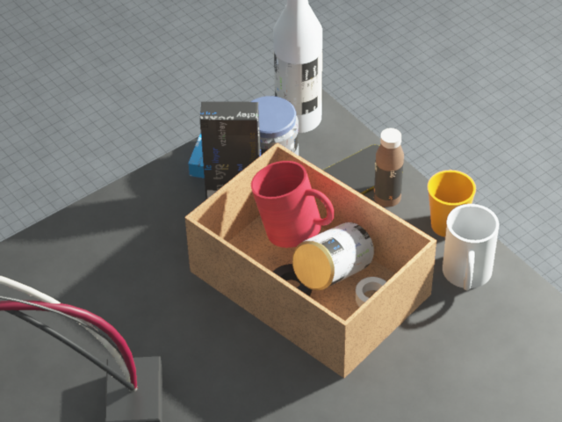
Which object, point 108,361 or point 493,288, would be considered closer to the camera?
point 108,361

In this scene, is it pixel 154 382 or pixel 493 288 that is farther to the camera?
pixel 493 288

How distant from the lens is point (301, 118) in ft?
7.571

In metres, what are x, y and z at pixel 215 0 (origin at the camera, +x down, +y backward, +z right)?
(-0.590, -3.997, -0.184)

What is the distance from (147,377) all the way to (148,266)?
0.776 ft

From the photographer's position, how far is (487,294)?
2096 mm

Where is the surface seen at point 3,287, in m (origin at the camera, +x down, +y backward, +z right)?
(0.113, -2.120, -0.412)

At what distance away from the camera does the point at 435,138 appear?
142.27 inches

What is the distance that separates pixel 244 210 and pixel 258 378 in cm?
28.6

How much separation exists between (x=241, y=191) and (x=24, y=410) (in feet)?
1.481

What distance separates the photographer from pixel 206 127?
2100mm

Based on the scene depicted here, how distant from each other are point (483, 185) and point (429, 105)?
0.308 meters

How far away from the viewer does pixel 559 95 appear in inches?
146.24

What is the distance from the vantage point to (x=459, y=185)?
2.161 meters

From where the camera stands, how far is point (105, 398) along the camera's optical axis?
193.5cm

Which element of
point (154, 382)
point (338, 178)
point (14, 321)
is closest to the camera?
point (154, 382)

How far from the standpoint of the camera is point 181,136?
3631mm
